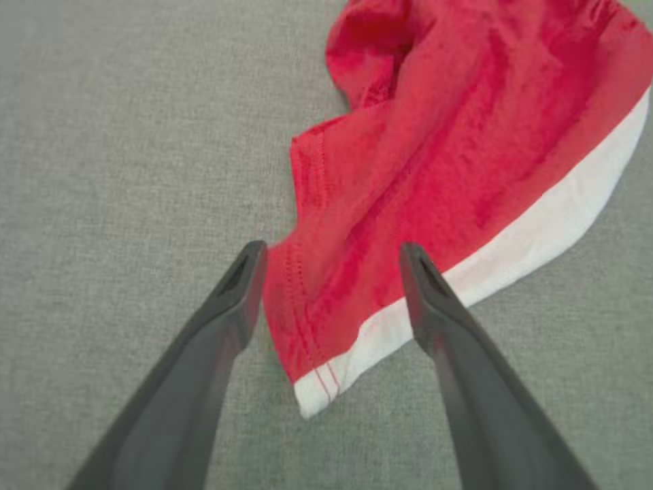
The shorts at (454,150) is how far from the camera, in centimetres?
18.4cm

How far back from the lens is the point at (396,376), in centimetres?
15.2cm

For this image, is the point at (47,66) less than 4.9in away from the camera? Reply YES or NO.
NO

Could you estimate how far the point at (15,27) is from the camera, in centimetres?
20.9cm

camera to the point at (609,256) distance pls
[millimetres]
179mm

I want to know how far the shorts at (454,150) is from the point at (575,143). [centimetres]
6.8cm

